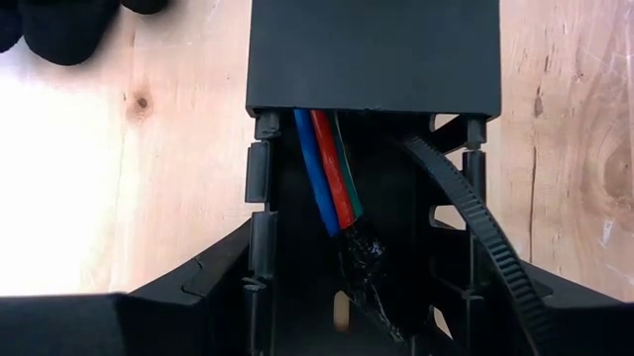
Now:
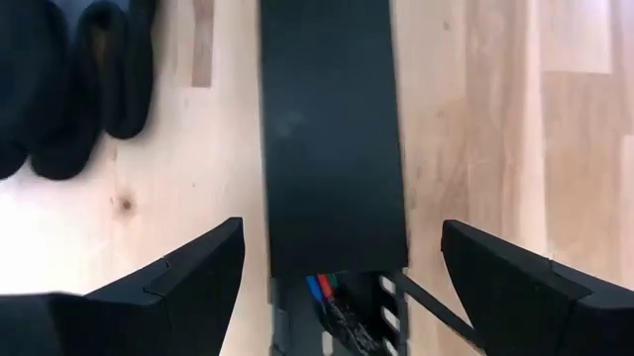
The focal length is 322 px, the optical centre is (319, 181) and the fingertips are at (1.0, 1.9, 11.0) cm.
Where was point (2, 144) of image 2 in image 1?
out of view
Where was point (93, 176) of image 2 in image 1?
[106, 64]
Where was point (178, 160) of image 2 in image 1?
[212, 45]
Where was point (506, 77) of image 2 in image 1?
out of view
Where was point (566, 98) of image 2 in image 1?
out of view
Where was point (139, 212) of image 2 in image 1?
[156, 112]
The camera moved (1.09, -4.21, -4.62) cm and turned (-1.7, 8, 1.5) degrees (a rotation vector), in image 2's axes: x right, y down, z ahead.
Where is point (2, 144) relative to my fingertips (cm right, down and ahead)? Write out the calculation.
Same point in image 1: out of view, so can't triangulate
Estimated depth ~ 12.7 cm
Right of the camera ~ -12.7 cm
Down from the camera ~ -1.5 cm
From the fingertips = (right, down, depth) - fingertips = (-12.7, -1.5, 12.7) - (1.0, 1.9, 11.0) = (-13.7, -3.4, 1.7) cm
Would closing now pinch that exact spot? no
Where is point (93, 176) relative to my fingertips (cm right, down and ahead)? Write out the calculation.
Same point in image 1: (106, 64)
Lens distortion: small
Without the rotation = (106, 64) rotated by (1.7, -8, -1.5) degrees = (27, 46)
Shift in y = 46 - 176 = -130 px
Pixels from centre = 46 - 181 = -135 px
Depth = (focal length * move down - pixels from centre * move ahead) / shift = (322 * (-4.21) - (-135) * (-4.62)) / (-130) = (-1355.62 - 623.7) / (-130) = -1979.32 / (-130) = 15.2 cm
Right of the camera = (x - centre x) * depth / focal length = (93 - 319) * 15.2 / 322 = -10.7 cm
Down from the camera = (y - centre y) * depth / focal length = (176 - 181) * 15.2 / 322 = -0.2 cm
From the fingertips = (right, down, depth) - fingertips = (-10.7, -0.2, 15.2) - (1.0, 1.9, 11.0) = (-11.7, -2.1, 4.2) cm
Would closing now pinch that exact spot? no
